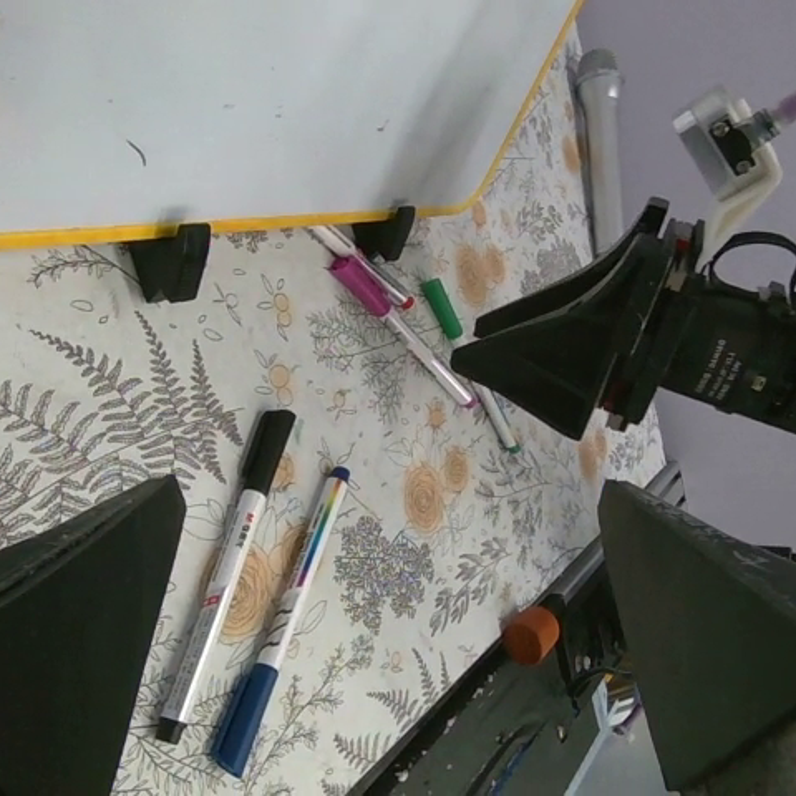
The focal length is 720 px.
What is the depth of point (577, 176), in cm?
71.4
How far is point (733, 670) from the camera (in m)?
0.089
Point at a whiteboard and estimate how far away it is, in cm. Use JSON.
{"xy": [68, 123], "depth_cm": 20.4}
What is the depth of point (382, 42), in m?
0.291
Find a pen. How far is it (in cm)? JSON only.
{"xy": [350, 274], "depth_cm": 37.8}
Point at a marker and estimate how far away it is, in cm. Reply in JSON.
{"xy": [277, 422], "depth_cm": 31.8}
